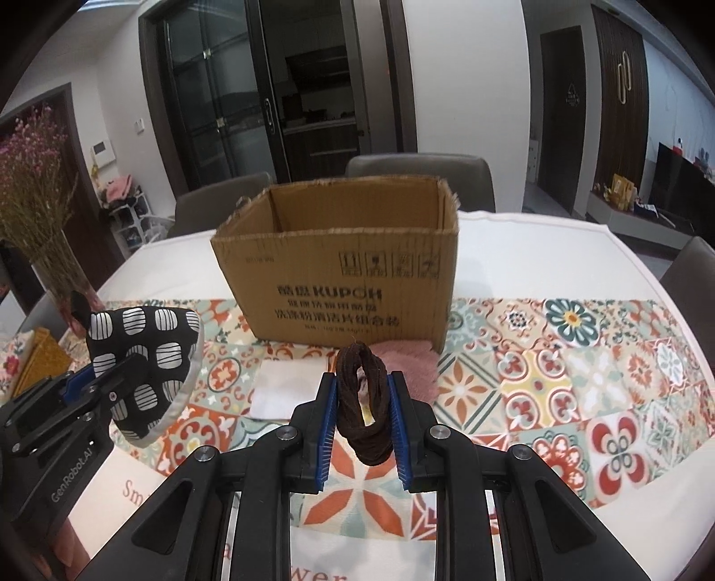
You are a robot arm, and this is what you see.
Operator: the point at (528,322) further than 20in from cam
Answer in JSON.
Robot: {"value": false}
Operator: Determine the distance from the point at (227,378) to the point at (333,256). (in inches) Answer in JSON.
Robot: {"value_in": 7.9}
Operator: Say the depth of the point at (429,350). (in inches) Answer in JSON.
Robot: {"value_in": 10.3}
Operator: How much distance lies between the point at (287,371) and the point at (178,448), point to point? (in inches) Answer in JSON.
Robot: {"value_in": 6.3}
